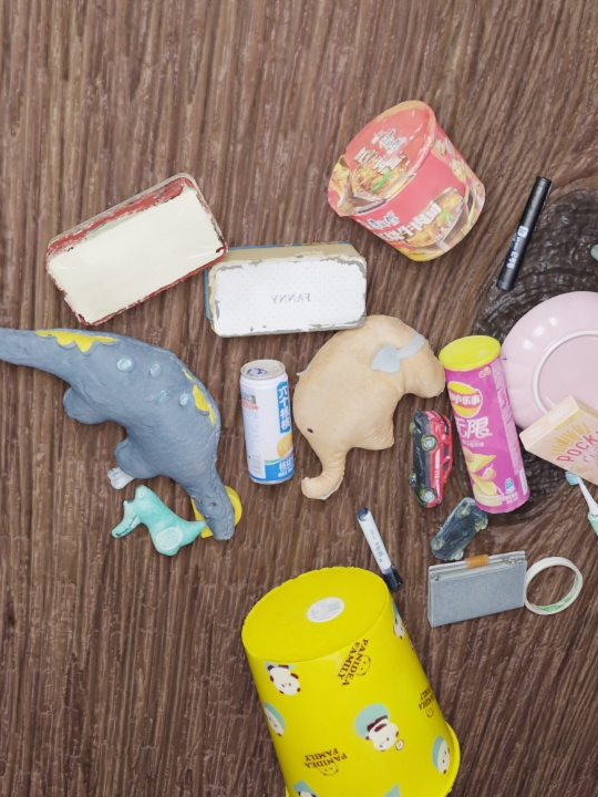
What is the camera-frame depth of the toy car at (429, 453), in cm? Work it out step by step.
Edges: (432, 410), (430, 508)
Real span parallel to the image plane ~ 11.8 cm
Span in pixels = sqrt((432 - 430)**2 + (508 - 410)**2) = 98 px
Focal length ~ 1020 px
Distance = focal length * real span / span in pixels = 1020 * 11.8 / 98 = 122.8 cm
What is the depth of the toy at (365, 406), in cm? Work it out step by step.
Edges: (432, 350), (301, 490)
Real span parallel to the image plane ~ 21.7 cm
Span in pixels = sqrt((432 - 301)**2 + (490 - 350)**2) = 192 px
Distance = focal length * real span / span in pixels = 1020 * 21.7 / 192 = 115.3 cm
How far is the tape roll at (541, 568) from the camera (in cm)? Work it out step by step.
Edges: (523, 586), (583, 586)
Real span parallel to the image plane ~ 8.0 cm
Span in pixels = 583 - 523 = 60 px
Distance = focal length * real span / span in pixels = 1020 * 8.0 / 60 = 136.0 cm
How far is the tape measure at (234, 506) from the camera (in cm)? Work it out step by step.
Edges: (192, 518), (241, 501)
Real span parallel to the image plane ~ 6.1 cm
Span in pixels = sqrt((241 - 192)**2 + (518 - 501)**2) = 52 px
Distance = focal length * real span / span in pixels = 1020 * 6.1 / 52 = 119.7 cm
